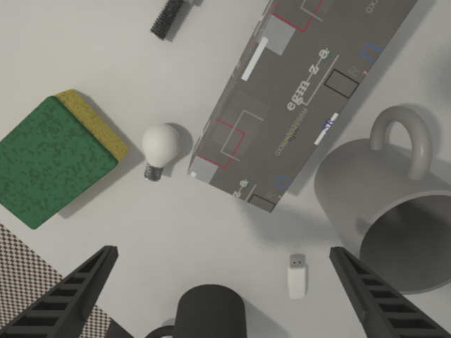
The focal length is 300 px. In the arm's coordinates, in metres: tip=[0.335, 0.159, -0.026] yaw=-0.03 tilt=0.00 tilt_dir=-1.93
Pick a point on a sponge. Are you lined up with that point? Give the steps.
Sponge: pixel (48, 158)
Going straight down, the gripper lands at: (224, 181)
Error right in the picture ~ -0.128 m
Error up in the picture ~ 0.008 m
Picture right, in the arm's axes = (cos(yaw), sin(yaw)) = (cos(-0.03), sin(-0.03)) = (1.000, -0.030)
Picture up, in the arm's axes = (-sin(yaw), cos(yaw)) = (0.030, 1.000)
Move = error right * picture right + error up * picture up = -0.128 * (1.000, -0.030) + 0.008 * (0.030, 1.000) = (-0.128, 0.012) m
Target = tip + move = (0.335, 0.159) + (-0.128, 0.012) = (0.207, 0.171) m
Length of the move = sqrt((-0.128)**2 + 0.012**2) = 0.129 m
Lined up (within 0.02 m)? 0.129 >= 0.02, so no
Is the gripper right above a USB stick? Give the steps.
USB stick: pixel (297, 277)
Going straight down, the gripper lands at: (224, 181)
Error right in the picture ~ 0.072 m
Error up in the picture ~ -0.128 m
Picture right, in the arm's axes = (cos(yaw), sin(yaw)) = (cos(-0.03), sin(-0.03)) = (1.000, -0.030)
Picture up, in the arm's axes = (-sin(yaw), cos(yaw)) = (0.030, 1.000)
Move = error right * picture right + error up * picture up = 0.072 * (1.000, -0.030) + (-0.128) * (0.030, 1.000) = (0.068, -0.130) m
Target = tip + move = (0.335, 0.159) + (0.068, -0.130) = (0.403, 0.029) m
Length of the move = sqrt(0.068**2 + (-0.130)**2) = 0.147 m
Lined up (within 0.02 m)? 0.147 >= 0.02, so no
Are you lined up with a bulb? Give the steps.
Bulb: pixel (159, 149)
Going straight down, the gripper lands at: (224, 181)
Error right in the picture ~ -0.047 m
Error up in the picture ~ 0.014 m
Picture right, in the arm's axes = (cos(yaw), sin(yaw)) = (cos(-0.03), sin(-0.03)) = (1.000, -0.030)
Picture up, in the arm's axes = (-sin(yaw), cos(yaw)) = (0.030, 1.000)
Move = error right * picture right + error up * picture up = -0.047 * (1.000, -0.030) + 0.014 * (0.030, 1.000) = (-0.047, 0.015) m
Target = tip + move = (0.335, 0.159) + (-0.047, 0.015) = (0.288, 0.174) m
Length of the move = sqrt((-0.047)**2 + 0.015**2) = 0.049 m
Lined up (within 0.02 m)? 0.049 >= 0.02, so no
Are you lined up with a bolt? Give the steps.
Bolt: pixel (167, 18)
Going straight down, the gripper lands at: (224, 181)
Error right in the picture ~ -0.039 m
Error up in the picture ~ 0.101 m
Picture right, in the arm's axes = (cos(yaw), sin(yaw)) = (cos(-0.03), sin(-0.03)) = (1.000, -0.030)
Picture up, in the arm's axes = (-sin(yaw), cos(yaw)) = (0.030, 1.000)
Move = error right * picture right + error up * picture up = -0.039 * (1.000, -0.030) + 0.101 * (0.030, 1.000) = (-0.036, 0.102) m
Target = tip + move = (0.335, 0.159) + (-0.036, 0.102) = (0.299, 0.261) m
Length of the move = sqrt((-0.036)**2 + 0.102**2) = 0.108 m
Lined up (within 0.02 m)? 0.108 >= 0.02, so no
